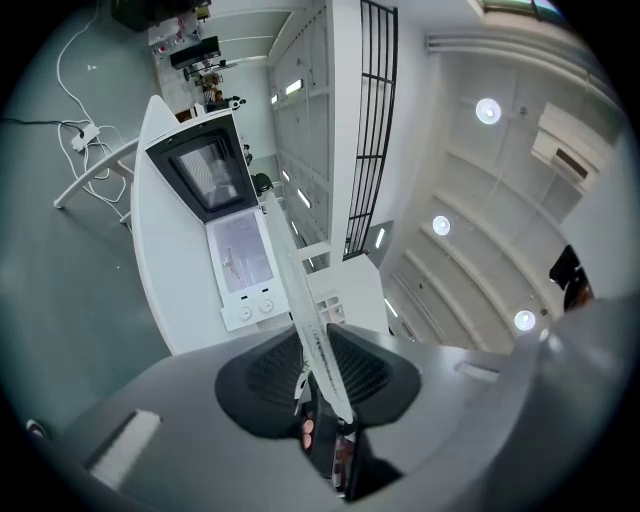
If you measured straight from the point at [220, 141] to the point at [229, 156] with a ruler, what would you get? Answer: 5.2 cm
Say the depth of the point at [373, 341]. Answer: 7.7 cm
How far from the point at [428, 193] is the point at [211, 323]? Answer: 525.5 cm
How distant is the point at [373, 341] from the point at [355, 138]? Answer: 302.1 cm
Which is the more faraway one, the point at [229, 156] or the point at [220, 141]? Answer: the point at [229, 156]
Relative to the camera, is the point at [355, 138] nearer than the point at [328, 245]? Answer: yes
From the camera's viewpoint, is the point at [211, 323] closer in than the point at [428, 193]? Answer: yes
